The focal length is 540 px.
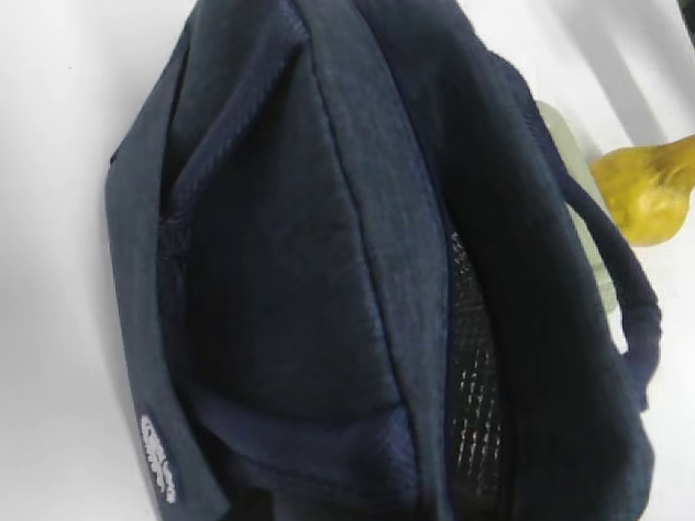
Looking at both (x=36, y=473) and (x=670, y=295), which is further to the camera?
(x=670, y=295)

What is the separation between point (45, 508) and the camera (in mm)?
268

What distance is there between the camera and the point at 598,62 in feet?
1.590

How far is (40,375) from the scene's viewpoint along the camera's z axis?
28.2cm

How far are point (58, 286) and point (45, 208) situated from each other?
0.046 meters

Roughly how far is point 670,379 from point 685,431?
3.8 cm

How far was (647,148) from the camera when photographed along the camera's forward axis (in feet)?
1.215

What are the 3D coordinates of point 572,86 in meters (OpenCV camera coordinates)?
(0.194, -0.150, 0.464)

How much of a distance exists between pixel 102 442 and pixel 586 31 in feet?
1.647

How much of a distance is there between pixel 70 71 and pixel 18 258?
120mm

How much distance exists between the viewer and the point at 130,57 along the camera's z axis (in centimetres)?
34.2

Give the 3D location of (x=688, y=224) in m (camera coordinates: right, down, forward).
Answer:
(0.291, -0.031, 0.465)

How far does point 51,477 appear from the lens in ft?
0.893

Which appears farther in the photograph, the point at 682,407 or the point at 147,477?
the point at 682,407

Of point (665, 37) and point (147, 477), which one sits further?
point (665, 37)

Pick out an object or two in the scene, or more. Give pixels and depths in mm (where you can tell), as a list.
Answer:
- pear (650,196): 353 mm
- bag (328,240)
- lunch box (586,232)

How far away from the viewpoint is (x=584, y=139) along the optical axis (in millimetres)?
451

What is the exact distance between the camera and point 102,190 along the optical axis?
0.315m
